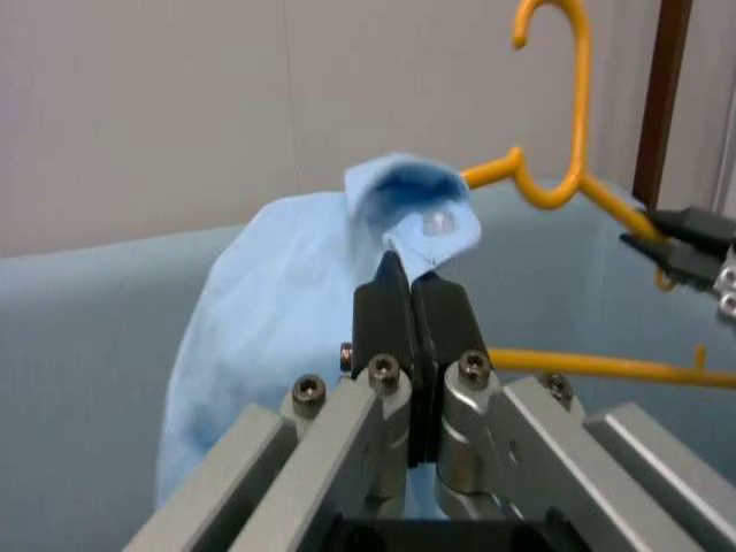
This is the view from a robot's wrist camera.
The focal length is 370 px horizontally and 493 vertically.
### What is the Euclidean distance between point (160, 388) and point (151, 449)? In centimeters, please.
8.8 centimeters

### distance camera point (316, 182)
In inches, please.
28.5 inches

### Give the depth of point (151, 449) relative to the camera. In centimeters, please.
61.1 centimeters

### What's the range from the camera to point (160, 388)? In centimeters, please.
59.0 centimeters

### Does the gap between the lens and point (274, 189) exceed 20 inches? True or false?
true

